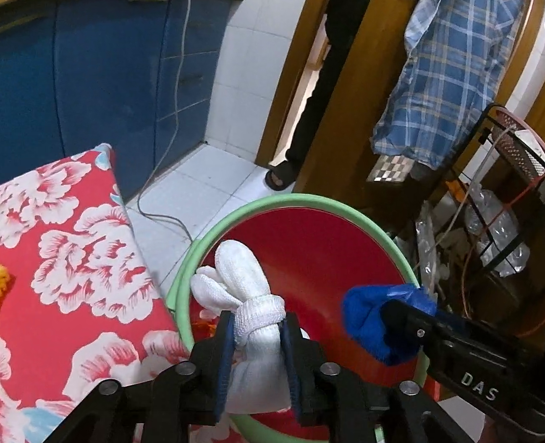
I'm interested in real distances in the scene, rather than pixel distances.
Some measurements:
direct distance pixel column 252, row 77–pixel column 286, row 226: 959 millimeters.
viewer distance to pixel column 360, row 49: 450 millimeters.
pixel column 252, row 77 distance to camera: 1000 millimeters.
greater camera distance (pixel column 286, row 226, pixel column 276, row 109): Pixel column 276, row 109.
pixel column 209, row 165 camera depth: 1166 millimeters.
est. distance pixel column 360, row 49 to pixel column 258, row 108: 702 millimeters.
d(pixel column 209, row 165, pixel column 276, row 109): 395 millimeters.
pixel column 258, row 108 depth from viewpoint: 1092 millimeters.
